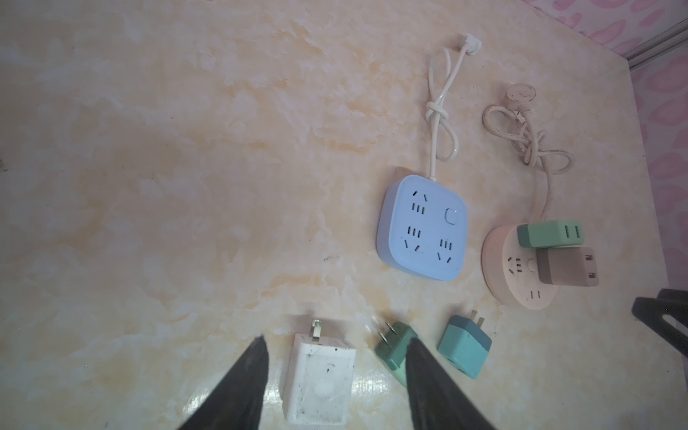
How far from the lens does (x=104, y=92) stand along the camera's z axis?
0.692 feet

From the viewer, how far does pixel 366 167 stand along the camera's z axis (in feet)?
0.926

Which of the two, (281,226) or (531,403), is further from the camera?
(531,403)

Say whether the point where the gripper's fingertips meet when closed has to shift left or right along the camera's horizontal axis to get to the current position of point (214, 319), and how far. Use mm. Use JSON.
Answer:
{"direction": "left", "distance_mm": 104}

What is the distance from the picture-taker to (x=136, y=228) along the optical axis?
0.664 feet

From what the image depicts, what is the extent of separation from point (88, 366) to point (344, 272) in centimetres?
21.4

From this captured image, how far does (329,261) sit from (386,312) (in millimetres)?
83

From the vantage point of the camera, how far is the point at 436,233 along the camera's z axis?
26.2 centimetres

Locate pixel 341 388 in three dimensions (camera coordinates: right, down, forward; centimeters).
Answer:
(0.6, 13.8, 20.5)

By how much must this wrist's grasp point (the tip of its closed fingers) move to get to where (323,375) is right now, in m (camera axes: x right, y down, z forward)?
(-0.008, 0.075, 0.108)

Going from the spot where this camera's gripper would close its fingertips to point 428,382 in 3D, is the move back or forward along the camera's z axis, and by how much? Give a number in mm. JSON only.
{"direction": "back", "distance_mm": 22}

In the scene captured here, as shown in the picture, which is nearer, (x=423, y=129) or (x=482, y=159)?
(x=423, y=129)

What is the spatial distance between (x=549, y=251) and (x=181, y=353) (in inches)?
15.91

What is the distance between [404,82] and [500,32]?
24.2cm

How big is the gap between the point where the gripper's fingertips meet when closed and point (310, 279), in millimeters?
150

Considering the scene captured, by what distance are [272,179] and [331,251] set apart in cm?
9.2

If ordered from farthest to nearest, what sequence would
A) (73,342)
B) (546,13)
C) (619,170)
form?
(546,13), (619,170), (73,342)

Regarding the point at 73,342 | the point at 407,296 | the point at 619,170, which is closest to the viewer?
the point at 73,342

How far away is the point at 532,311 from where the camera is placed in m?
0.328

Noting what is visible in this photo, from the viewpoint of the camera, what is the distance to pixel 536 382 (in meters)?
0.312

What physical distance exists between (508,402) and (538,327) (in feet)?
0.335

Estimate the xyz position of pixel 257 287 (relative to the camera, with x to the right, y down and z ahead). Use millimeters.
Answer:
(-72, 63, 225)

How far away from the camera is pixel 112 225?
0.648ft

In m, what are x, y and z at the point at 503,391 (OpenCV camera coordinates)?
(0.207, 0.202, 0.294)

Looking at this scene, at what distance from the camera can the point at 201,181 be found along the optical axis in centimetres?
22.4

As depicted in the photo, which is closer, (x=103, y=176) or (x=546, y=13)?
(x=103, y=176)

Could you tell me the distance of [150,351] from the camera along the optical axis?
0.193 m
